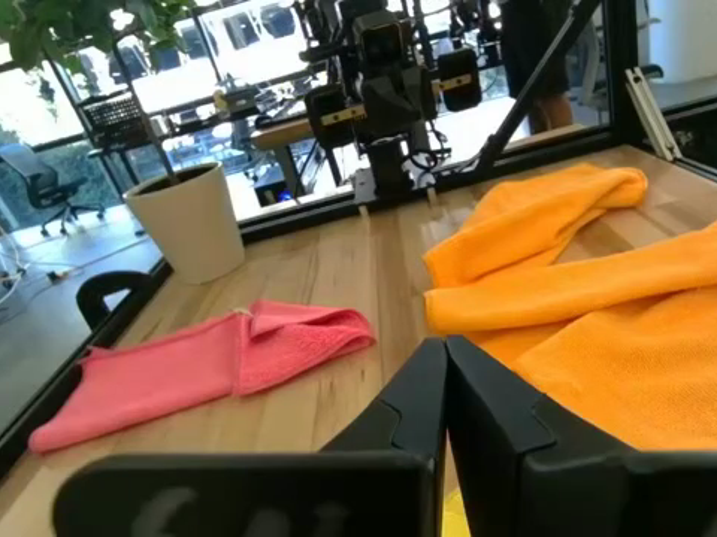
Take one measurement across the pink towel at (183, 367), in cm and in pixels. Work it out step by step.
Physical size: about 29.9 cm
Edge pixels: (66, 401), (362, 316)
Apparent size = sqrt((362 - 66)^2 + (401 - 316)^2) = 308 px
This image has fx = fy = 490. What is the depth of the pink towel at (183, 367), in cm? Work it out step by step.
Depth = focal length * physical size / apparent size = 490 * 29.9 / 308 = 47.6 cm
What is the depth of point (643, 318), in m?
0.35
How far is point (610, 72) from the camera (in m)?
0.73
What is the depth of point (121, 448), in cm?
39.3
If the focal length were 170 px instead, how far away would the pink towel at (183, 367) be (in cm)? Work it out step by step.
Depth = focal length * physical size / apparent size = 170 * 29.9 / 308 = 16.5 cm
